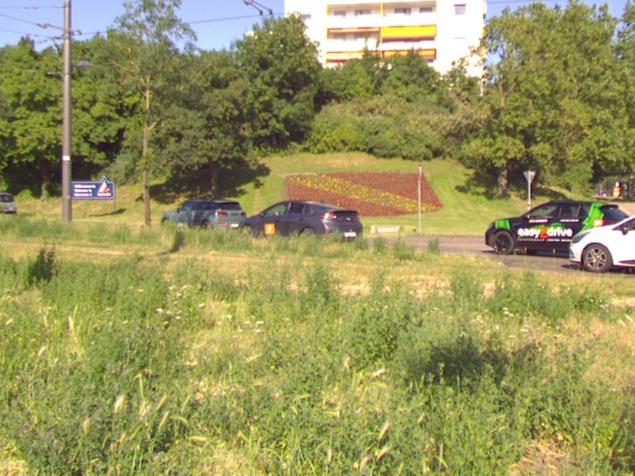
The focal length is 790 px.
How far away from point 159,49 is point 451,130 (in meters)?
32.8

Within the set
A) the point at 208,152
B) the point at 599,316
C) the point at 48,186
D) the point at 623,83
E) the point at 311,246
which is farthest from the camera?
the point at 623,83

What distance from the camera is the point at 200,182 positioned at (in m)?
51.4

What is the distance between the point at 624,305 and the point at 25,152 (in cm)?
4669

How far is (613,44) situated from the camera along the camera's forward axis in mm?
71415

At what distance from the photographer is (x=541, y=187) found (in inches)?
2188

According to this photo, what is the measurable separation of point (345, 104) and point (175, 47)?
108 feet

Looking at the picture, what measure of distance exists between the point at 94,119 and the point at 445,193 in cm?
2455

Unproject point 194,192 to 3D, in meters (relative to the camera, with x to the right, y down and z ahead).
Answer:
(-7.76, -2.85, 49.83)

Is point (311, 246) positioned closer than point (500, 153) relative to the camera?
Yes

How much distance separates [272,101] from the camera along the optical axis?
51.8m

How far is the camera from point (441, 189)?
160 ft

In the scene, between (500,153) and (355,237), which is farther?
(500,153)

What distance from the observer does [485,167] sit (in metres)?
51.8

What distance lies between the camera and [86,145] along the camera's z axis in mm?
60504

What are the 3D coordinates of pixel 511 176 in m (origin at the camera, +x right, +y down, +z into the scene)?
(12.90, -4.00, 52.00)

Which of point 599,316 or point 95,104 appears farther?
point 95,104

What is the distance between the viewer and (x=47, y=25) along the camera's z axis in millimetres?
18328

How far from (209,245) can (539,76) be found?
31.2m

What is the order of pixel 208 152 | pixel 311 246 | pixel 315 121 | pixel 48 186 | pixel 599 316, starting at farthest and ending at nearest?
pixel 48 186 → pixel 315 121 → pixel 208 152 → pixel 311 246 → pixel 599 316

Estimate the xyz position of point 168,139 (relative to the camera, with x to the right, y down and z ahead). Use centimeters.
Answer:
(-825, -533, 4335)

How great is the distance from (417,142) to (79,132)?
23.0 meters

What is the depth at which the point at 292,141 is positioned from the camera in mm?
54235
